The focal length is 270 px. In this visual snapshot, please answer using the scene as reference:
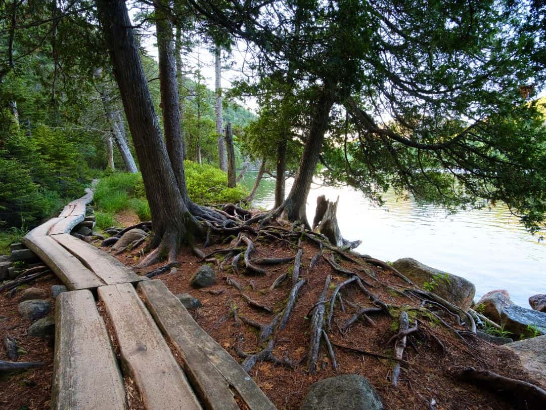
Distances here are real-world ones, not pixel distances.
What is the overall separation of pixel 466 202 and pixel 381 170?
218 centimetres

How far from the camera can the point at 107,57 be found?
5.29 m

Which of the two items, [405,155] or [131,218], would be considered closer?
[405,155]

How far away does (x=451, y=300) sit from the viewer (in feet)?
17.0

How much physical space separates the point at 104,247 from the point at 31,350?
178 inches

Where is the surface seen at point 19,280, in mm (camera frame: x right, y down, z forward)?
(-3838, 1137, 4094)

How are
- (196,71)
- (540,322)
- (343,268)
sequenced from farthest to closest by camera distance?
(196,71), (540,322), (343,268)

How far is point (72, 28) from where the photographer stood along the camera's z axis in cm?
480

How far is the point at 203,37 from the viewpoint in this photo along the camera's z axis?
4.07m

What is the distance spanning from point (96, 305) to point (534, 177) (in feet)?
22.7

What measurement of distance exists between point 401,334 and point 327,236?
17.4 ft

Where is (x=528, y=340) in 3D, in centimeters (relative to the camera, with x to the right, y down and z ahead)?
(317, 169, 336)

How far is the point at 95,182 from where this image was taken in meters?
15.4

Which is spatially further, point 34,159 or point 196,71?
point 196,71

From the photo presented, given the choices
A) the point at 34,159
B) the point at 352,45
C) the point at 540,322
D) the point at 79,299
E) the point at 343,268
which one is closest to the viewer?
the point at 79,299

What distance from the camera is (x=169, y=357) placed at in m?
1.93

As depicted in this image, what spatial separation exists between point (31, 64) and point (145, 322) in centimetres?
709

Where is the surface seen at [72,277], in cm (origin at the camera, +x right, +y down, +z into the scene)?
(-246, 89, 331)

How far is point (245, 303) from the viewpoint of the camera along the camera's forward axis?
12.6ft

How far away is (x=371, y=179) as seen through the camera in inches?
328

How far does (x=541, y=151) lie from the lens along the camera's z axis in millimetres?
4781

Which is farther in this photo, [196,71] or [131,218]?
[196,71]

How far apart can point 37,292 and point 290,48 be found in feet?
15.3
